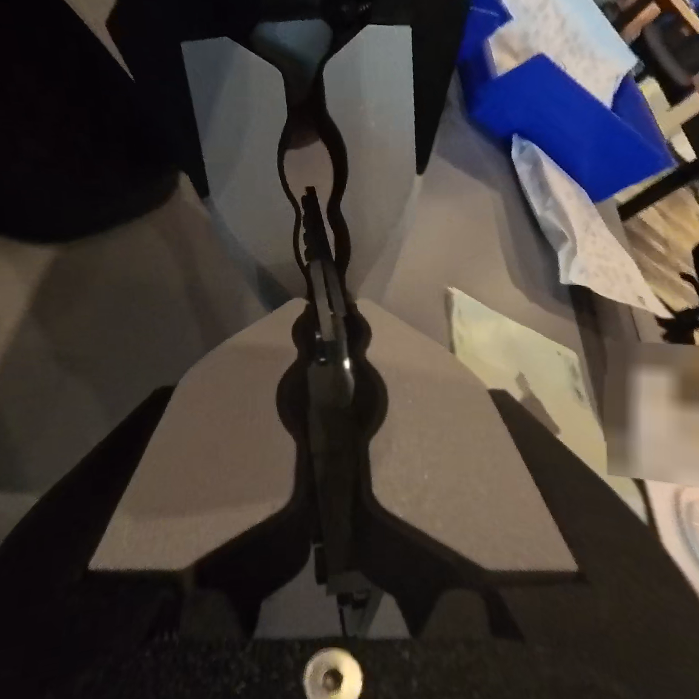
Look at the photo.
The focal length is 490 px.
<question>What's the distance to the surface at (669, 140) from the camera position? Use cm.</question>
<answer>484.3 cm</answer>
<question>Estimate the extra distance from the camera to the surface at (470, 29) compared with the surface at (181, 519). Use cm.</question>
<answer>41.3 cm</answer>
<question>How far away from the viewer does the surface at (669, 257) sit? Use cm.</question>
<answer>336.8 cm</answer>
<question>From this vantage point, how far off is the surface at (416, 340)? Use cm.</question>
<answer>11.0 cm</answer>
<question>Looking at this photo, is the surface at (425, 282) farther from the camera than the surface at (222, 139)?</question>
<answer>Yep</answer>
